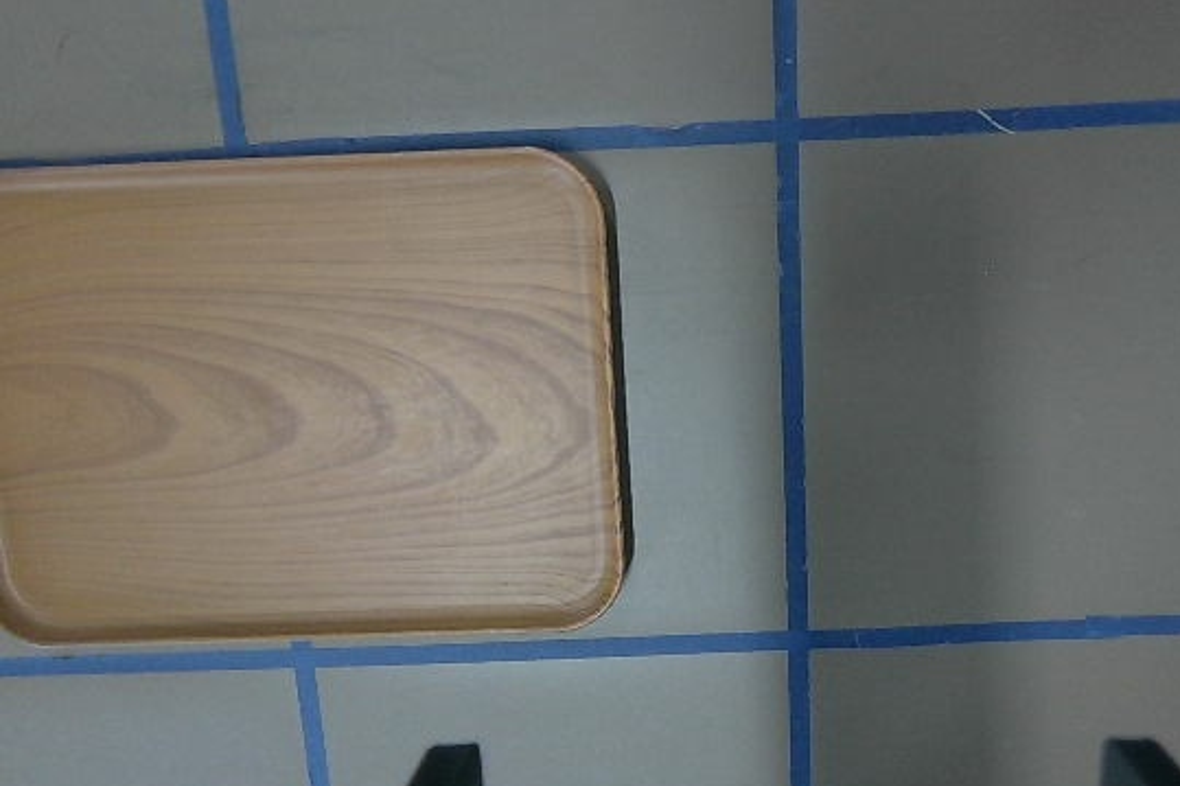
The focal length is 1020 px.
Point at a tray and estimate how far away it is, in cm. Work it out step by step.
Position in the image: (309, 386)
Endpoints: (299, 158), (313, 631)
Size in pixels = √((313 - 299)² + (631 - 158)²) = 473 px
Actual size ≈ 22.4 cm
Depth = focal length × actual size / size in pixels = 1020 × 22.4 / 473 = 48.3 cm
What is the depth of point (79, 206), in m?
0.453
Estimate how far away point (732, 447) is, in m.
0.475
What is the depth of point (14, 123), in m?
0.447
